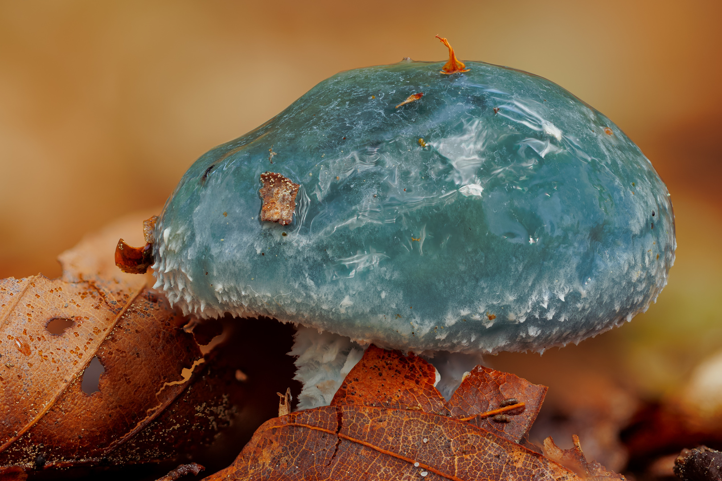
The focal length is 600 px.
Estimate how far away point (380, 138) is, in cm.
4.8
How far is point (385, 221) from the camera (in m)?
0.04
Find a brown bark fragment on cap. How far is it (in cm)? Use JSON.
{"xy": [278, 198], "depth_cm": 4.6}
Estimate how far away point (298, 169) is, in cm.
4.8
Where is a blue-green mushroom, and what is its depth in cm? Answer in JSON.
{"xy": [423, 215], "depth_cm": 4.5}
